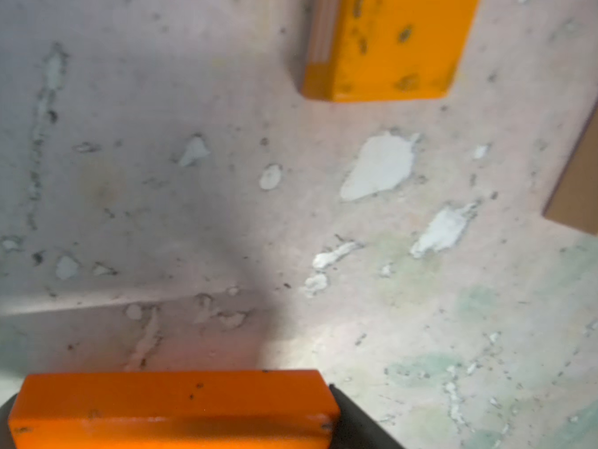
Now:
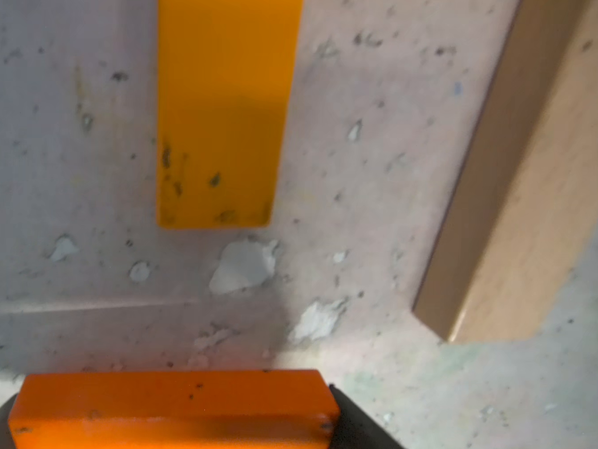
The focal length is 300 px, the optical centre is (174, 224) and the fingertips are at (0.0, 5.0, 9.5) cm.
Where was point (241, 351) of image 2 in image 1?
[362, 268]
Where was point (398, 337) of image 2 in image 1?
[522, 245]
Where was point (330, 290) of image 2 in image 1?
[464, 192]
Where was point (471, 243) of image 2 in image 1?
out of view
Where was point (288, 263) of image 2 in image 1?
[426, 161]
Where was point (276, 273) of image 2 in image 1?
[412, 174]
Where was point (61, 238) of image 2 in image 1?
[192, 138]
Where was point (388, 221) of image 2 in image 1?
[539, 105]
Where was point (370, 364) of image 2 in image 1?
[489, 276]
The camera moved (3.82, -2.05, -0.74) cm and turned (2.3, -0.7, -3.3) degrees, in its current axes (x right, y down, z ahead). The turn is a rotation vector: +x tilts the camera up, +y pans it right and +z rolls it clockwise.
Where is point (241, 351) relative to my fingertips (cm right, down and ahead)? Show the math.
Same point in image 1: (362, 268)
Lens distortion: small
With the camera's turn undone = (362, 268) rotated by (-2.3, 0.7, 3.3) degrees = (365, 292)
Shift in x = 365 - 241 = 124 px
Pixels from centre = 365 - 174 = 191 px
Depth = (focal length × move right - pixels from centre × move ahead) / shift = (300 × 3.82 - 191 × (-0.74)) / 124 = (1146 - (-141.34)) / 124 = 1287.34 / 124 = 10.4 cm
Right of the camera ≈ 2.3 cm
Down from the camera ≈ 4.1 cm
Offset = (right, down, depth) - fingertips = (2.3, 4.1, 10.4) - (0.0, 5.0, 9.5) = (2.3, -0.9, 0.9) cm
Is that point where the fingertips would close? maybe
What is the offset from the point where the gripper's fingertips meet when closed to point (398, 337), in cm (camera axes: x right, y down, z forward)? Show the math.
Same point in image 1: (522, 245)
Lens distortion: small
With the camera's turn undone = (522, 245) rotated by (-2.3, 0.7, 3.3) degrees = (530, 278)
Shift in x = 530 - 398 = 132 px
Pixels from centre = 530 - 174 = 356 px
Depth = (focal length × move right - pixels from centre × move ahead) / shift = (300 × 3.82 - 356 × (-0.74)) / 132 = (1146 - (-263.44)) / 132 = 1409.44 / 132 = 10.7 cm
Right of the camera ≈ 8.0 cm
Down from the camera ≈ 3.8 cm
Offset = (right, down, depth) - fingertips = (8.0, 3.8, 10.7) - (0.0, 5.0, 9.5) = (8.0, -1.2, 1.2) cm
Is that point where the fingertips would close? no
